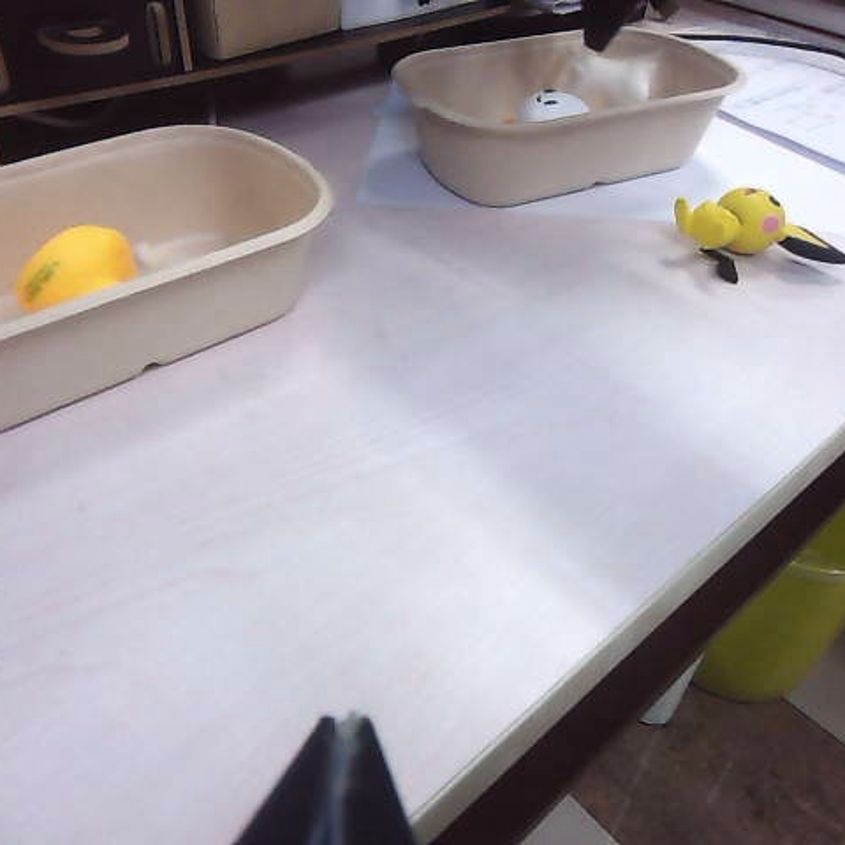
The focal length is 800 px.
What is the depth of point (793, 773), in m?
0.89
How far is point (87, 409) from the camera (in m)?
0.29
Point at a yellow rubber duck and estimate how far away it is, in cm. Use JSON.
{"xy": [85, 259], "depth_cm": 30.0}
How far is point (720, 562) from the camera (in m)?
0.27
